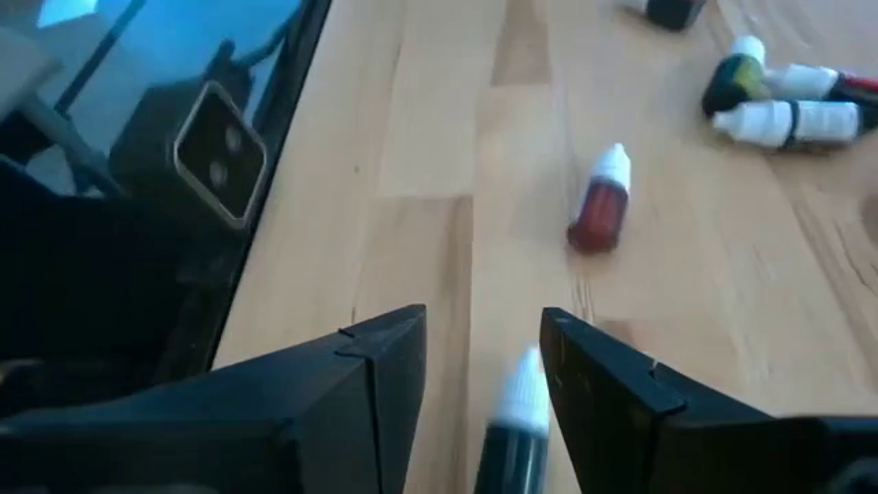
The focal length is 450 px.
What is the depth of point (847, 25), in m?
0.222
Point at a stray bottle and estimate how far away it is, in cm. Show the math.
Pixel: (596, 228)
Edge pixels: (586, 192), (626, 208)
Size in the image = sqrt((626 - 586)**2 + (208 - 192)**2) = 43 px
Real size ~ 1.6 cm
Depth = focal length * real size / size in the image = 450 * 1.6 / 43 = 16.7 cm
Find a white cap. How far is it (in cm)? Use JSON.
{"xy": [523, 406], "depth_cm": 13.7}
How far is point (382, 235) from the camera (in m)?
0.183
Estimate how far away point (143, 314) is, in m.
0.172
